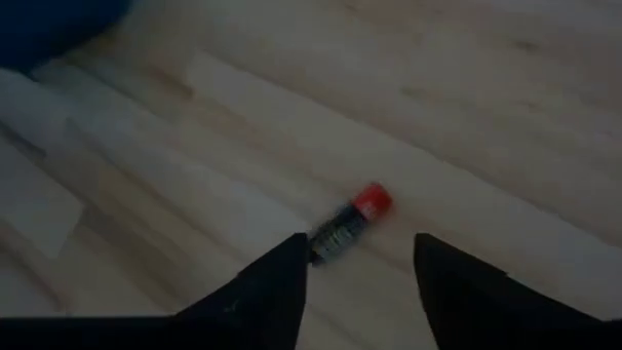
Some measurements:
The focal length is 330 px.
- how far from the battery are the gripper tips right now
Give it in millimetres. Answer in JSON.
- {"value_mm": 47}
